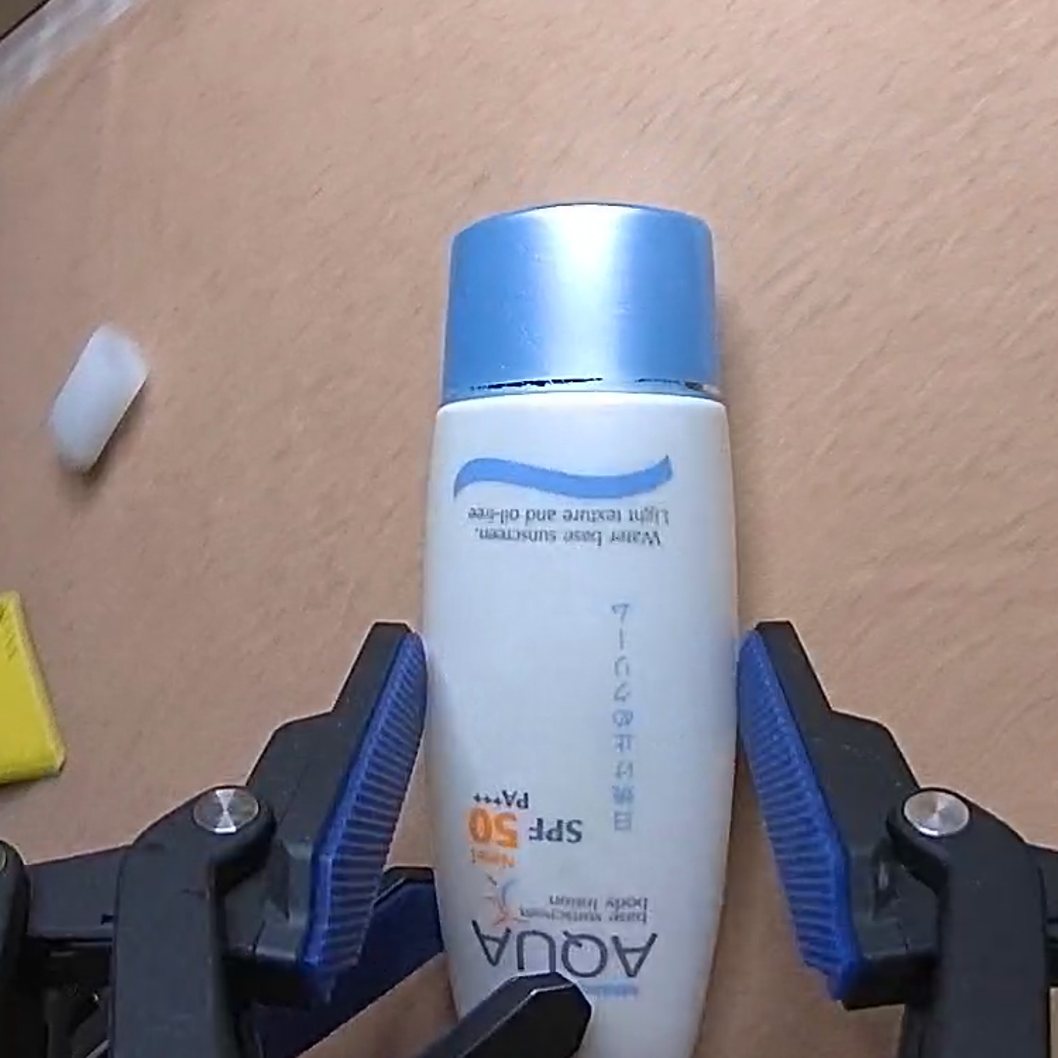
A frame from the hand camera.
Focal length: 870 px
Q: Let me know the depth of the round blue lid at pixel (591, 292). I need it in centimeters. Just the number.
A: 11.7
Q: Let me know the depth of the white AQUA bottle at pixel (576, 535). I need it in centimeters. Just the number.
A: 11.0
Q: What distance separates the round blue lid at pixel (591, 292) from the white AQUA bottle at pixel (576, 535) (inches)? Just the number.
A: 1.3
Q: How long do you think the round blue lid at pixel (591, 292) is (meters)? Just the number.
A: 0.039
